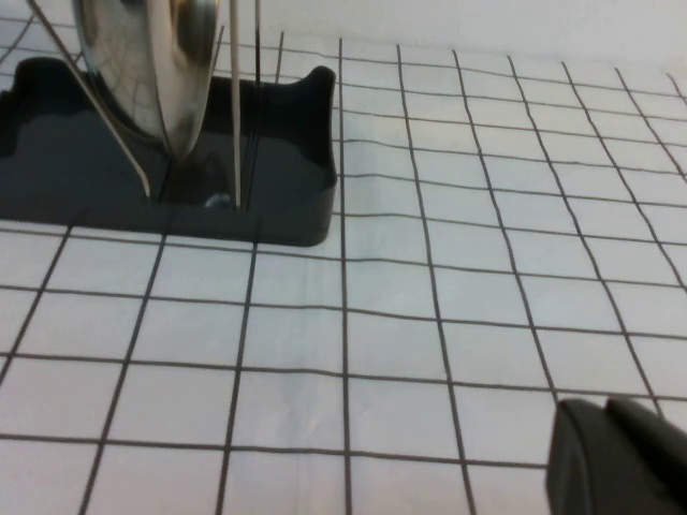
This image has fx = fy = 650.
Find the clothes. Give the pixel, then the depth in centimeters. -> I don't see any clothes in this image.
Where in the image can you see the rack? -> (290, 181)
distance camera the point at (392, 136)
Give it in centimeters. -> 47.1 centimeters
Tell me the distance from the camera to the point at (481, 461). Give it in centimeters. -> 28.6 centimeters
